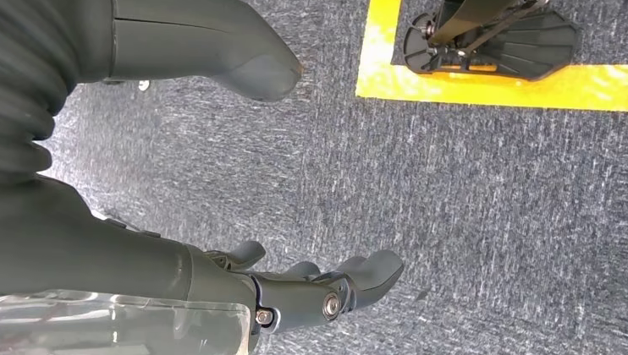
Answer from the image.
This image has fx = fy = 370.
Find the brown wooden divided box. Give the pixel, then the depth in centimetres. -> I can't answer that: there isn't a brown wooden divided box in the photo.
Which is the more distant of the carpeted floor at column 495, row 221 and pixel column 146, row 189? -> Pixel column 146, row 189 sits farther back.
